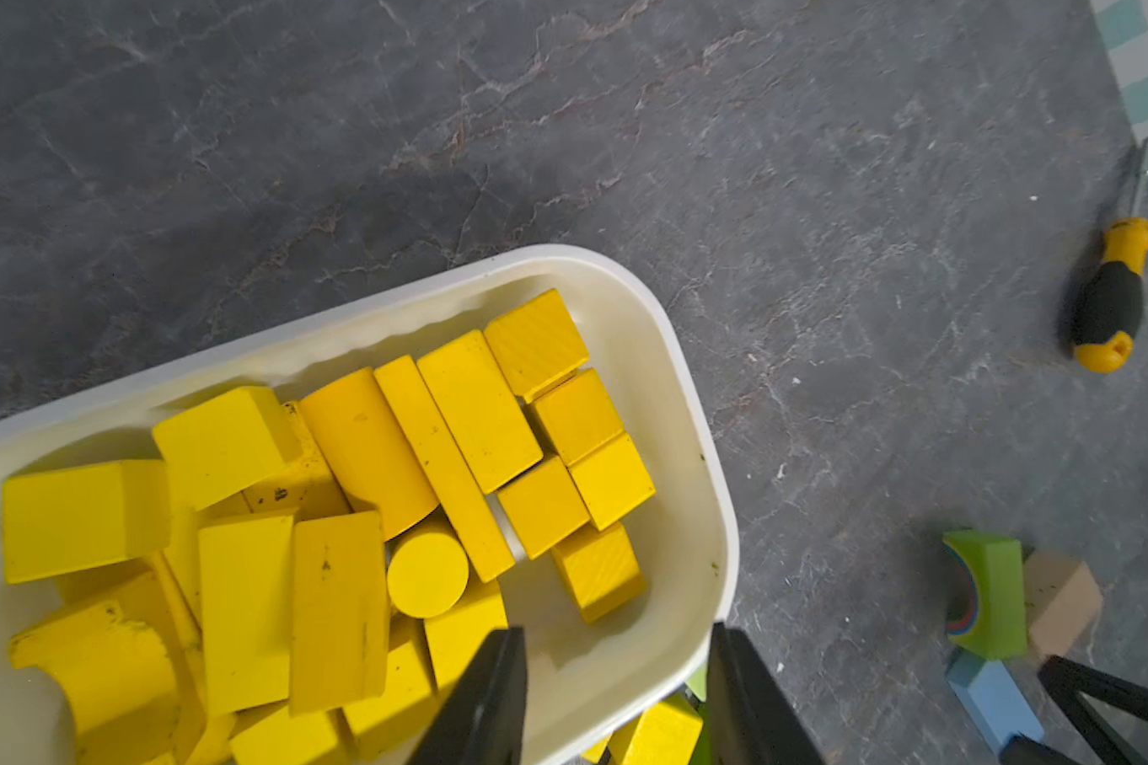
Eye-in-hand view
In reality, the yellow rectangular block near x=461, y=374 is 28 millimeters wide.
